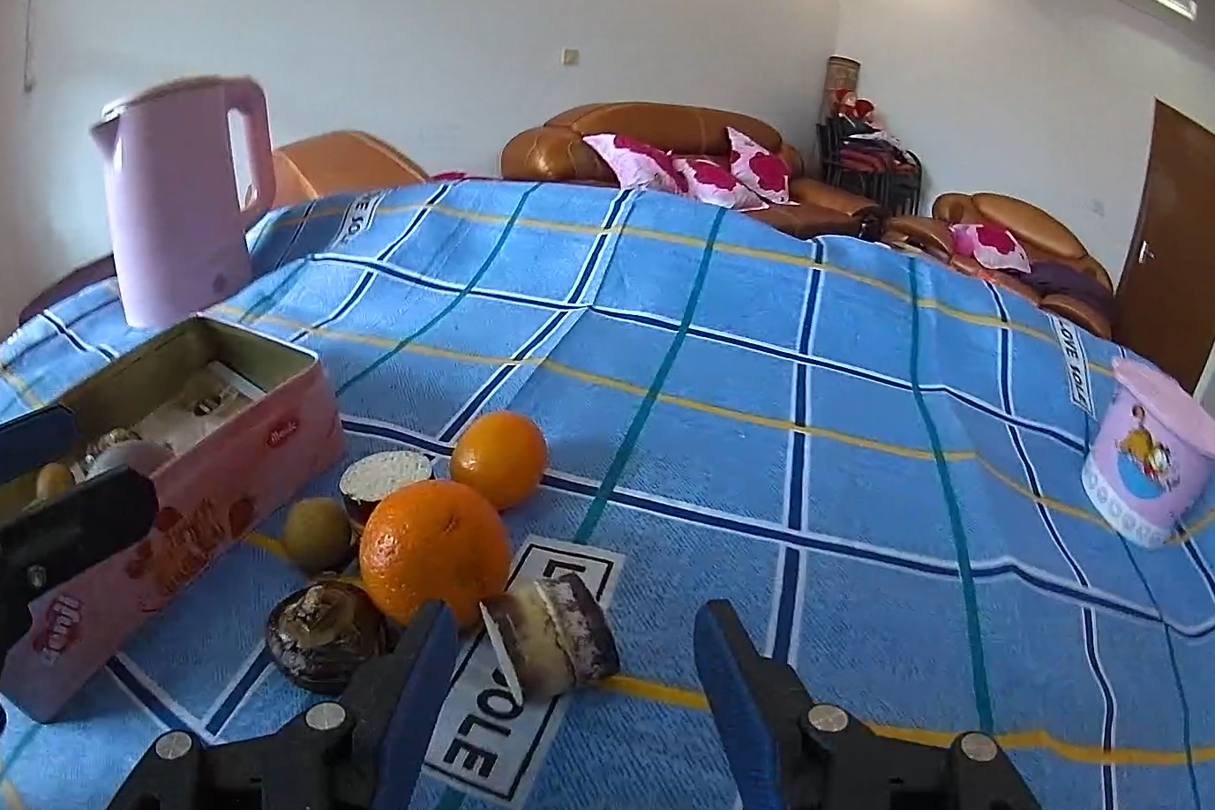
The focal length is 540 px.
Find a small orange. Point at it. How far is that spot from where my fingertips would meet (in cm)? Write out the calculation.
Where the fingertips would meet: at (576, 619), depth ≈ 12.9 cm
Small orange: at (435, 541), depth ≈ 14.6 cm
Ahead = object depth - fingertip depth = 14.6 - 12.9 = 1.7 cm
Right of the fingertips ≈ -3.9 cm
Down from the fingertips ≈ -1.7 cm
Distance = √(ahead² + right² + down²) = √(1.7² + (-3.9)² + (-1.7)²) = 4.6 cm
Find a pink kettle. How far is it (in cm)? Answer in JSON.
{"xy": [180, 222], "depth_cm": 32.9}
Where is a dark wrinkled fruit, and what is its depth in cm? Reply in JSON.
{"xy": [323, 628], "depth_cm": 14.1}
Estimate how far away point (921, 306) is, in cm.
31.4
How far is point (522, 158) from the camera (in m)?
2.164
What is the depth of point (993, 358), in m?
0.291
